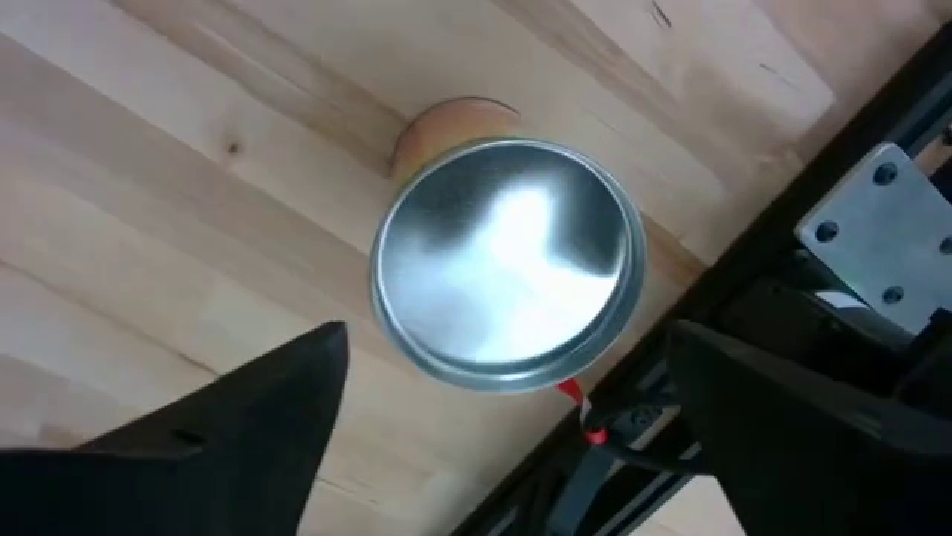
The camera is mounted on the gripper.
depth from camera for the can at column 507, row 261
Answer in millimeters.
Its depth is about 127 millimeters.
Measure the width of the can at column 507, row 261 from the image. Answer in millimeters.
70 millimeters or so.
